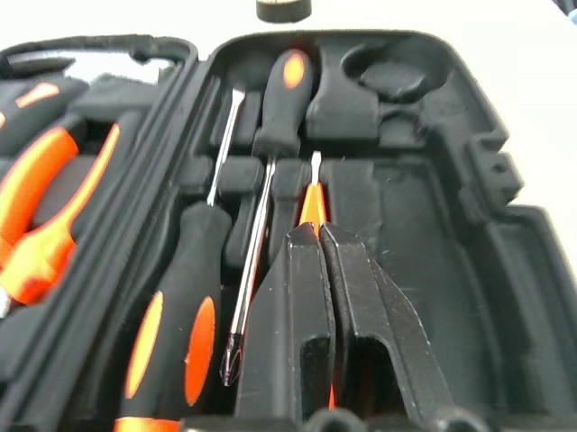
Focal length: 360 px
### which is deeper pixel x=112, y=45 or pixel x=271, y=127
pixel x=112, y=45

### which is deeper pixel x=105, y=355 or pixel x=178, y=234
pixel x=178, y=234

### which is deeper pixel x=229, y=154 or pixel x=38, y=320
pixel x=229, y=154

### What is the distance between pixel x=178, y=234 and pixel x=271, y=127, measured point to point? [meters] Digits only.
0.065

### From the camera, how far is pixel x=384, y=117? [meters] Digits only.
0.179

### Could you work out the distance between pixel x=384, y=117 and pixel x=105, y=355? [meters] Digits only.
0.157

### need distance pixel x=112, y=45 to pixel x=38, y=320
[meters] Digits only.
0.194

